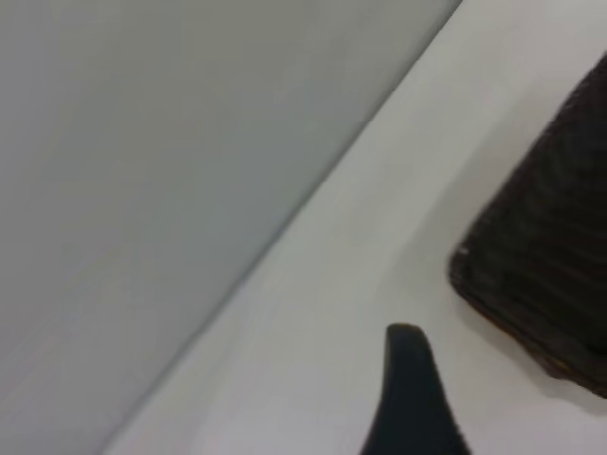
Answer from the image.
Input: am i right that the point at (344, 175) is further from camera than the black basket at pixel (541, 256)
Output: Yes.
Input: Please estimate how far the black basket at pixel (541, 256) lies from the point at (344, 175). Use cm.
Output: 30.8 cm.
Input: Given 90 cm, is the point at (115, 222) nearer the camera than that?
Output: Yes.
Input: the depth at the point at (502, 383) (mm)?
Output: 643 mm.
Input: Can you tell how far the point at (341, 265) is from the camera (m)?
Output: 0.769 m.
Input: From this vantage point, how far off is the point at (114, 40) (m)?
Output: 0.576 m.
